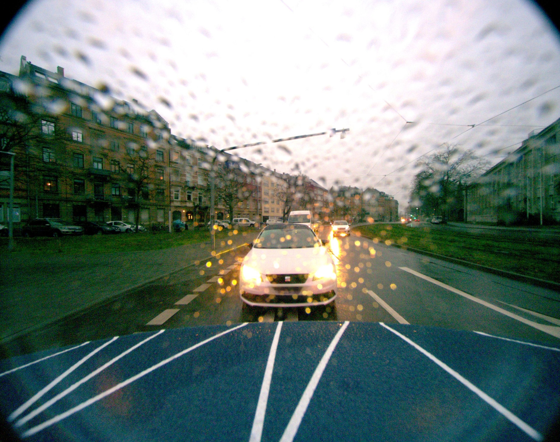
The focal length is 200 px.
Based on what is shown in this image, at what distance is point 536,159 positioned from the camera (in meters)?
28.3

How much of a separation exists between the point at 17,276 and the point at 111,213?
29.9 metres

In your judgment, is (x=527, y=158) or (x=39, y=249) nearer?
(x=39, y=249)

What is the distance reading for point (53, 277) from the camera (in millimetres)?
5681

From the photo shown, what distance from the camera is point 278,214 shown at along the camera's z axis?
6562 cm

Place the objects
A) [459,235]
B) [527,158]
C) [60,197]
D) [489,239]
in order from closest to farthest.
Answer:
1. [489,239]
2. [459,235]
3. [60,197]
4. [527,158]

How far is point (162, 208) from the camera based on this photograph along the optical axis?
117 ft

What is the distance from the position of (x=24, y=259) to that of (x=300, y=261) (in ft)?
38.4

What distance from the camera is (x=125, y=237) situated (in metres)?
17.4

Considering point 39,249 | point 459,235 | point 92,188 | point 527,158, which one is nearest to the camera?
point 39,249

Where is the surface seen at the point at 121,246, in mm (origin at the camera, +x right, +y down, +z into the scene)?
(-9687, 1412, 11955)

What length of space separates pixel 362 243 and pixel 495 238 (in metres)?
9.63

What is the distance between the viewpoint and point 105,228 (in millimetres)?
18850

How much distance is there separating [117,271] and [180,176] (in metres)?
36.4

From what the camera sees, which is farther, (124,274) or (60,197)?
(60,197)

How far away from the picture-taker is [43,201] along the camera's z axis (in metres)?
24.1

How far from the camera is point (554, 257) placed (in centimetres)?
723

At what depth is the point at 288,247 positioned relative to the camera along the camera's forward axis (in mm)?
6217

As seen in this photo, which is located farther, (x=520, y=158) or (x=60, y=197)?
(x=520, y=158)

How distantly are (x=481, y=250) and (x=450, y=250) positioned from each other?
4.75ft

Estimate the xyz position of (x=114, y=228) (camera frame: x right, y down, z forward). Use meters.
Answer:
(-16.38, 0.52, 19.29)

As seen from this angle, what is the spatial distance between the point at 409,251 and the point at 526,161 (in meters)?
41.3

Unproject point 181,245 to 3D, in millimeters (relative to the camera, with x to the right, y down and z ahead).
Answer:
(-6303, 1405, 12405)
